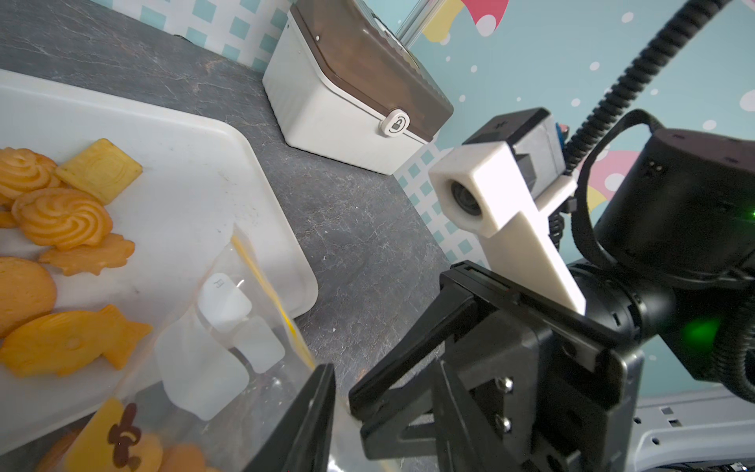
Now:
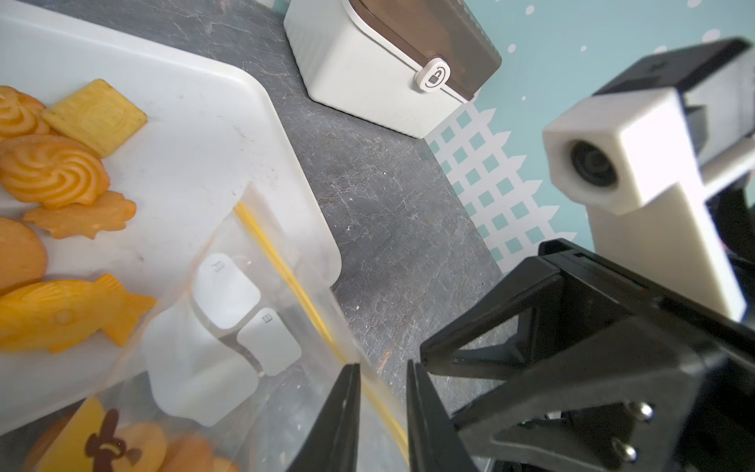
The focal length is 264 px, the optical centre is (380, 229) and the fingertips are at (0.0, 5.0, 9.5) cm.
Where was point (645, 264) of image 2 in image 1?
[519, 275]
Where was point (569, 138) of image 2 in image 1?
[446, 178]
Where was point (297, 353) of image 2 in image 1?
[281, 354]
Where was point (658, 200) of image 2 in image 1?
[510, 225]
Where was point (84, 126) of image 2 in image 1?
[90, 179]
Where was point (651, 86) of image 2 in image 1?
[494, 139]
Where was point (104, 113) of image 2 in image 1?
[107, 167]
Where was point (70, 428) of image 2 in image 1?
[90, 428]
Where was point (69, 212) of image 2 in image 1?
[78, 252]
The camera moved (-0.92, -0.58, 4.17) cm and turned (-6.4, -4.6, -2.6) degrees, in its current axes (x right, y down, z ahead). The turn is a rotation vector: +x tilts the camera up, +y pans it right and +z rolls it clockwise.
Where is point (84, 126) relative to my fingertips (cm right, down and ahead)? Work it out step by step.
Same point in image 1: (90, 179)
Lens distortion: small
Without the rotation = (90, 179) rotated by (6.4, 4.6, 2.6) degrees = (129, 141)
Parallax in x = 129 − 84 = 45 px
Pixels from centre = 129 − 380 = -251 px
Depth = (focal length × move right − pixels from centre × move ahead) ÷ parallax = (264 × (-0.92) − (-251) × 4.17) ÷ 45 = (-242.88 − (-1046.67)) ÷ 45 = 803.79 ÷ 45 = 17.9 cm
Right of the camera ≈ -20.2 cm
Down from the camera ≈ -6.5 cm
Offset = (right, down, depth) − fingertips = (-20.2, -6.5, 17.9) − (0.0, 5.0, 9.5) = (-20.2, -11.5, 8.4) cm
If I closed now, would that point be between the fingertips? no
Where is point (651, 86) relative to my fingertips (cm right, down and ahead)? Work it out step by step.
Same point in image 1: (494, 139)
Lens distortion: small
Without the rotation = (494, 139) rotated by (6.4, 4.6, 2.6) degrees = (531, 106)
Parallax in x = 531 − 651 = -120 px
Pixels from centre = 531 − 380 = 151 px
Depth = (focal length × move right − pixels from centre × move ahead) ÷ parallax = (264 × (-0.92) − 151 × 4.17) ÷ (-120) = (-242.88 − 629.67) ÷ (-120) = -872.55 ÷ (-120) = 7.3 cm
Right of the camera ≈ 7.5 cm
Down from the camera ≈ -3.7 cm
Offset = (right, down, depth) − fingertips = (7.5, -3.7, 7.3) − (0.0, 5.0, 9.5) = (7.5, -8.7, -2.2) cm
If I closed now, would that point be between the fingertips? no
